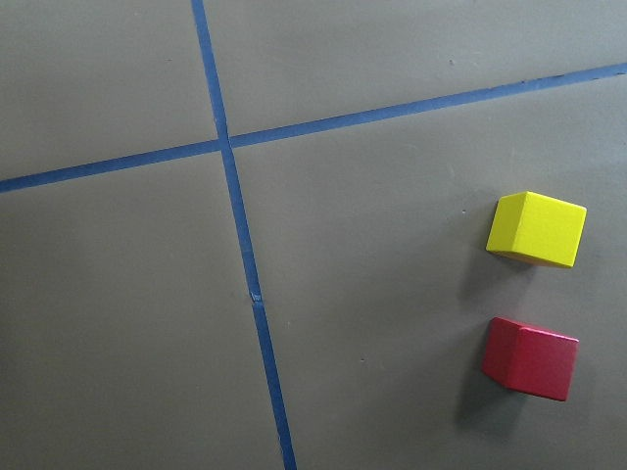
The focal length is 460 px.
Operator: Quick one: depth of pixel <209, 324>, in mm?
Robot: ~378 mm
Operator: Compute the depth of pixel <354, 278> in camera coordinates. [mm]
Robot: ~385 mm
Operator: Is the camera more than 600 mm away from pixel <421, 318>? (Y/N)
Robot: N
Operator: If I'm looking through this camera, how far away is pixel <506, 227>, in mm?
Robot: ~364 mm
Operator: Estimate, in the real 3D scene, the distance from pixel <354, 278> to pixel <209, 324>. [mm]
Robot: ~127 mm
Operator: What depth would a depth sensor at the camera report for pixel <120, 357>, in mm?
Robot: ~374 mm
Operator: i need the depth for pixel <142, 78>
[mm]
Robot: ~380 mm
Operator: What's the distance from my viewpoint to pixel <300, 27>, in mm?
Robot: ~388 mm
